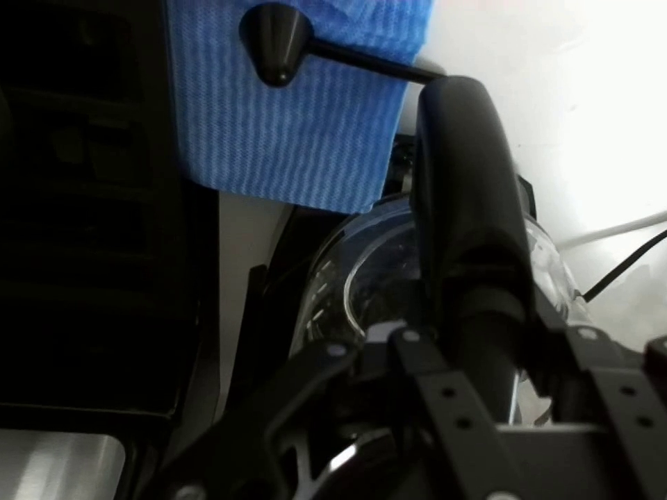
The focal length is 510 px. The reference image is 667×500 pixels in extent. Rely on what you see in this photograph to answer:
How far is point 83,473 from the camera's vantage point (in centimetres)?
29.4

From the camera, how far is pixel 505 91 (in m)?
0.282

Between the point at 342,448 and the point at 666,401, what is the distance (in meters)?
0.075

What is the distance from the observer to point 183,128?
0.279 meters

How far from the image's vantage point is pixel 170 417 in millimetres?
353

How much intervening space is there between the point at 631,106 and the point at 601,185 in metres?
0.056

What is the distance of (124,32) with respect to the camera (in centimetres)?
24.1

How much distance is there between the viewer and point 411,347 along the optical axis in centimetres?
12.0

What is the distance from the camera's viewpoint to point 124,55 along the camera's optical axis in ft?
0.810

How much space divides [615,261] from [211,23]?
313 millimetres

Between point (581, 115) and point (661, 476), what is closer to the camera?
point (661, 476)

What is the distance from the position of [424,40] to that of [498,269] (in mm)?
155

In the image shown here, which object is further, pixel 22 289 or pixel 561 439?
pixel 22 289

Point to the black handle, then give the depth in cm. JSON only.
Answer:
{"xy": [469, 167], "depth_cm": 16.2}

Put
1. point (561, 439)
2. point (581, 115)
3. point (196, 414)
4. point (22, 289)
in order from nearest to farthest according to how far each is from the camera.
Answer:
point (561, 439), point (581, 115), point (22, 289), point (196, 414)

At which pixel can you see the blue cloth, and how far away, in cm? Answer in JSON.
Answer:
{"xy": [285, 146], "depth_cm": 28.3}

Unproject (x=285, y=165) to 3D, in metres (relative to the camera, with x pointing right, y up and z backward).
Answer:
(-0.026, 0.047, -0.285)

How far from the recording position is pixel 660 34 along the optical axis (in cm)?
25.6

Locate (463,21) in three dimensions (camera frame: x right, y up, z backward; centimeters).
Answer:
(6.7, 11.7, -25.8)
